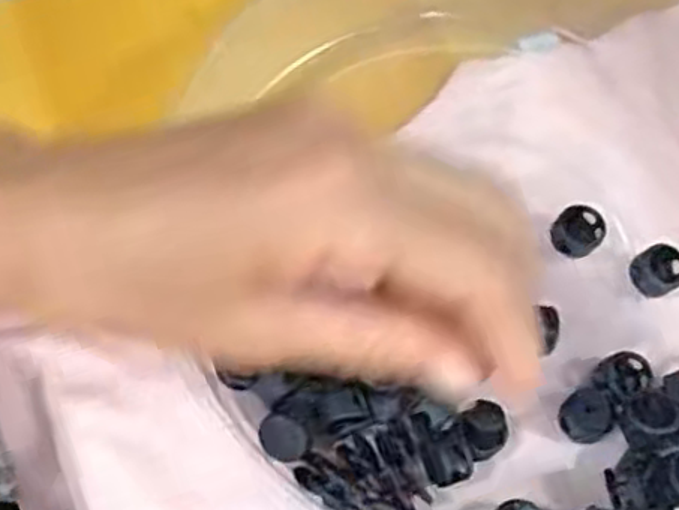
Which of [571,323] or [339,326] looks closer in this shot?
[339,326]

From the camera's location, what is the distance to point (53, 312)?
212 mm

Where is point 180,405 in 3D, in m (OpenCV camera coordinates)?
(-0.053, 0.050, 0.297)

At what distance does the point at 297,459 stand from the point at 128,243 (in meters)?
0.114

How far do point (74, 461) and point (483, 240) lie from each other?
159 millimetres

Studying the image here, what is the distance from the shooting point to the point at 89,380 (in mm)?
298

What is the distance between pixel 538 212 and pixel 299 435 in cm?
12.8

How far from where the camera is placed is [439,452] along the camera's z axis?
29.2 cm

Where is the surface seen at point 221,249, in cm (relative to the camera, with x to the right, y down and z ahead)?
(-2.6, -0.1, 19.7)

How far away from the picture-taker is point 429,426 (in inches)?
11.61

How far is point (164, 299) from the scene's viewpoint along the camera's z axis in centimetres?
20.6

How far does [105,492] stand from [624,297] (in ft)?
0.637

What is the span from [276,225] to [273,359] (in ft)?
0.136

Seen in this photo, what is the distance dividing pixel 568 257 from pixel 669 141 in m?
0.064

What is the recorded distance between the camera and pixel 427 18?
1.222 feet

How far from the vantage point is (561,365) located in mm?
324

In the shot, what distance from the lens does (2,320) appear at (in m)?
0.305

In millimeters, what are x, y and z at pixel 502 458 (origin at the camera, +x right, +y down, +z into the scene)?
(54, 69, 309)

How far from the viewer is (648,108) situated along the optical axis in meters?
0.371
